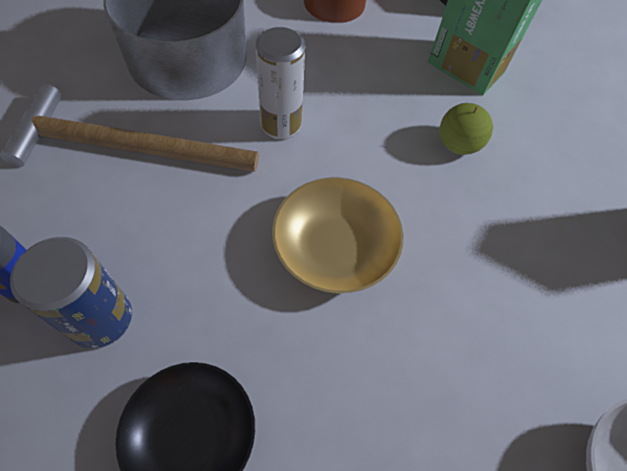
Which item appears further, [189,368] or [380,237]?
[380,237]

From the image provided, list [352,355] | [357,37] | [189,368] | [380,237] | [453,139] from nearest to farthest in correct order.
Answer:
[189,368]
[352,355]
[380,237]
[453,139]
[357,37]

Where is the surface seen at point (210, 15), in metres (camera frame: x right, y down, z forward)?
(-0.151, -0.322, 0.715)

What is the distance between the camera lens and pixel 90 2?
0.73 meters

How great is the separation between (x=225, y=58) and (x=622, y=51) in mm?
595

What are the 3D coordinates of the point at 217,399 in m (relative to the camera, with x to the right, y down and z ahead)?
(-0.093, 0.157, 0.468)

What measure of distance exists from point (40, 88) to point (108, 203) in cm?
18.4

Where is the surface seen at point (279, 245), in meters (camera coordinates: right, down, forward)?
(-0.036, 0.011, 0.525)

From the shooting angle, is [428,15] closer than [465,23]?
No

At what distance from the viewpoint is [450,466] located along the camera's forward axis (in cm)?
45.7

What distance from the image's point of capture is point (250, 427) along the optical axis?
443 mm

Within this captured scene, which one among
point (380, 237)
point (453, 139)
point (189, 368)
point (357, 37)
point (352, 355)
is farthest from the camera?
point (357, 37)

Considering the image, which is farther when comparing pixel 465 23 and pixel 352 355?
pixel 465 23

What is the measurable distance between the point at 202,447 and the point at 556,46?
0.73 metres

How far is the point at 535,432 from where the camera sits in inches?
18.70

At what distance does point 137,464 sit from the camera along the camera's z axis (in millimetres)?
431

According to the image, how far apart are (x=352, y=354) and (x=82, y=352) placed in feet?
0.89

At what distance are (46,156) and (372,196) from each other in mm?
399

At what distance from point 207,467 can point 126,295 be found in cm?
19.4

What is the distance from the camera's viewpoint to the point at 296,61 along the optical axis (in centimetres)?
51.8

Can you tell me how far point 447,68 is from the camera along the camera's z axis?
27.11 inches

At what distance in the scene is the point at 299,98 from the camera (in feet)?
1.88

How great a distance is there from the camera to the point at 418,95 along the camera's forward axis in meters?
0.68
